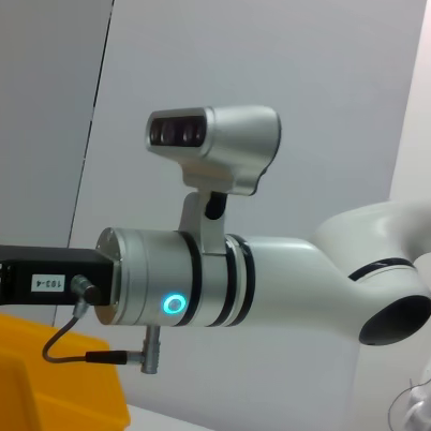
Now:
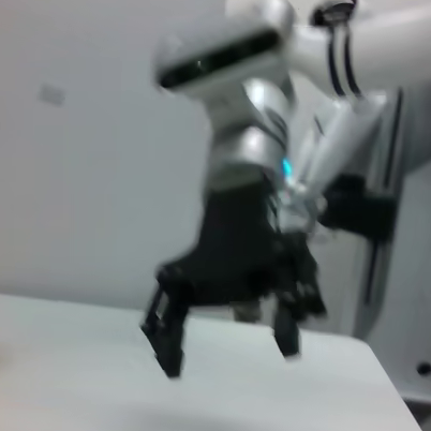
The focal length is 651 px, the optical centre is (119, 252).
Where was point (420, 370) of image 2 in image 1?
out of view
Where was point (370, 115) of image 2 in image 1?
out of view
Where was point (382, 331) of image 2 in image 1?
out of view
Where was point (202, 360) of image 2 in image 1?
out of view
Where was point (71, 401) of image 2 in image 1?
out of view
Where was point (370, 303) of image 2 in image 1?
out of view
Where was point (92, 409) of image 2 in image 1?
out of view
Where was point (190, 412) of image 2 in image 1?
out of view
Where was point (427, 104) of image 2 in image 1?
out of view
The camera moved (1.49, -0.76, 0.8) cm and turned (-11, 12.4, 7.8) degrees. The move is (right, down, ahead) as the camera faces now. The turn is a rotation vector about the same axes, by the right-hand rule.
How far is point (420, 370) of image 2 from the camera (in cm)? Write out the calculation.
Match in image 1: out of view, so can't triangulate
Depth by eye ≈ 189.0 cm
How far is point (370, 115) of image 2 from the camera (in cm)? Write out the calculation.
Match in image 1: out of view, so can't triangulate
Depth by eye ≈ 180.5 cm
